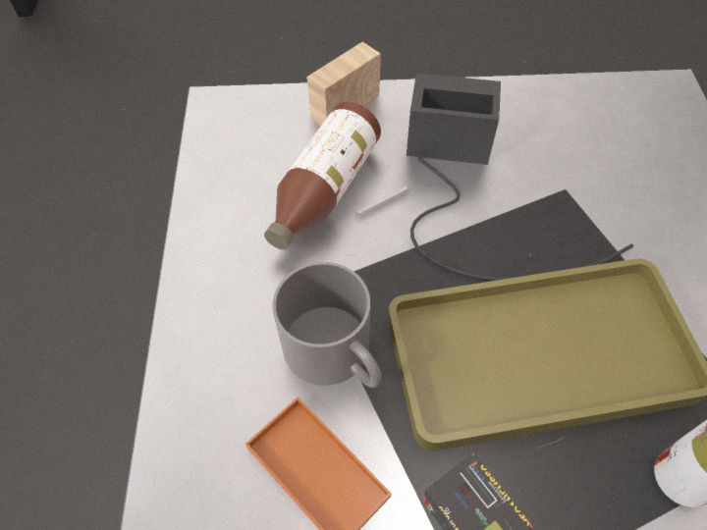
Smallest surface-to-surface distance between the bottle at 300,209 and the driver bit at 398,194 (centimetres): 2.5
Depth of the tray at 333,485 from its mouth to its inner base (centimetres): 1.2
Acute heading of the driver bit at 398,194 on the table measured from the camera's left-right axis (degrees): 33
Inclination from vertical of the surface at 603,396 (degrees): 90
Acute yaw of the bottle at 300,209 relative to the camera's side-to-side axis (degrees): 63
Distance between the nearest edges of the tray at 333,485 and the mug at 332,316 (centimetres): 2.2
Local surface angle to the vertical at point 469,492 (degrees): 90
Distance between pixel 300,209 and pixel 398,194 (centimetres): 13.2
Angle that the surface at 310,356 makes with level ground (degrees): 90
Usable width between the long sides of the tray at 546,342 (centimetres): 14.3
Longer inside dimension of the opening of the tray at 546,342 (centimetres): 27.7
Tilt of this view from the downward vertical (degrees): 33
